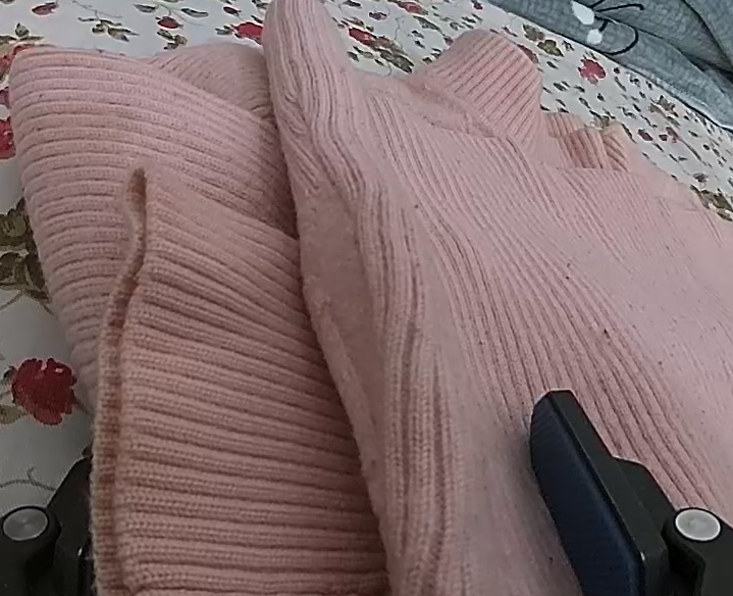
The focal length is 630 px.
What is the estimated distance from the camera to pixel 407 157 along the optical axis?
165 millimetres

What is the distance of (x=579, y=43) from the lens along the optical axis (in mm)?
436

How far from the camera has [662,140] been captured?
39.6 cm

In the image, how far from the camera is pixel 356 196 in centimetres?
11.0

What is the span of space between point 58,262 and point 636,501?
0.327 ft

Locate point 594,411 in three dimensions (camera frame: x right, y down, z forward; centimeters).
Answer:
(4.8, 2.5, 12.5)

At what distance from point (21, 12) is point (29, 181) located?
108mm

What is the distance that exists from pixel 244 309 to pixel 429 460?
3.7cm

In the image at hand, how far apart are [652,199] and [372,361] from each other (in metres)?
0.221

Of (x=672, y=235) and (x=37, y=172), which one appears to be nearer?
(x=37, y=172)

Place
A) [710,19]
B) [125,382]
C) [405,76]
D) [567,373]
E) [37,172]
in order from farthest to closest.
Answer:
[710,19]
[405,76]
[567,373]
[37,172]
[125,382]

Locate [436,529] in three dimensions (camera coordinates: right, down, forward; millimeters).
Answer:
(9, 30, 78)

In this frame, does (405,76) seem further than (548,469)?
Yes

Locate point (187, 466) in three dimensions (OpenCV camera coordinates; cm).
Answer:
(-2.4, 2.3, 7.9)

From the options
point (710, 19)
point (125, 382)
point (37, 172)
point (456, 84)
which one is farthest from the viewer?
point (710, 19)

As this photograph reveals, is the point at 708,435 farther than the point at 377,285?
Yes

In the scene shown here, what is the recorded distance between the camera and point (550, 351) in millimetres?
130

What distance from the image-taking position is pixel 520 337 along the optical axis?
12.9cm

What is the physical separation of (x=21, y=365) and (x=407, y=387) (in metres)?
0.072

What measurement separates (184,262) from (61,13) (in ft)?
0.479

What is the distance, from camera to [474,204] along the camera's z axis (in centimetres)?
16.6

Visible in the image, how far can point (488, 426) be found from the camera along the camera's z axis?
0.105 metres

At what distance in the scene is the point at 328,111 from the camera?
13.1 cm
